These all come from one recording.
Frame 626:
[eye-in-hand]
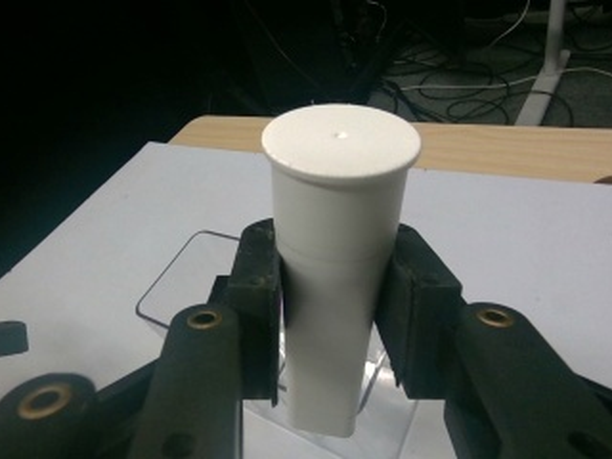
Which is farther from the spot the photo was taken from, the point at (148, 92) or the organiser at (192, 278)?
The point at (148, 92)
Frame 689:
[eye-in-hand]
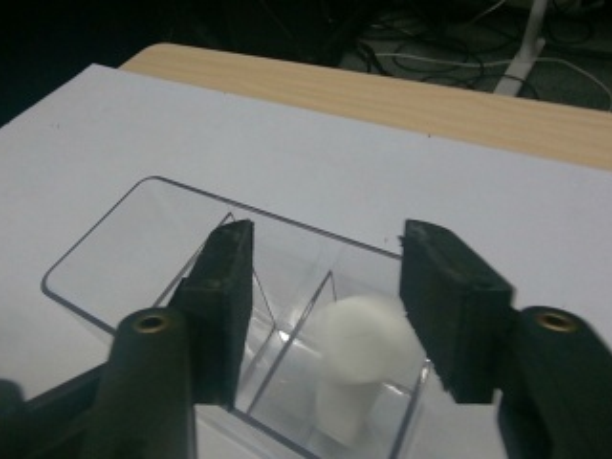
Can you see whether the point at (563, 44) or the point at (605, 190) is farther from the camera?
The point at (563, 44)
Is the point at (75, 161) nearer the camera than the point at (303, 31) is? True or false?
True
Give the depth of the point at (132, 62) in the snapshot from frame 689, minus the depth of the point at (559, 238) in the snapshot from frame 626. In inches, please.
8 inches
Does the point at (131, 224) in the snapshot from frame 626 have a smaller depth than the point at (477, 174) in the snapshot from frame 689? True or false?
False
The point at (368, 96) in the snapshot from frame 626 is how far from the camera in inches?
69 inches
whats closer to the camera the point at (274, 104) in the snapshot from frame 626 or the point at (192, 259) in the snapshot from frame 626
The point at (192, 259) in the snapshot from frame 626
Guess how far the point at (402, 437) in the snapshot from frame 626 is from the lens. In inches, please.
9 inches
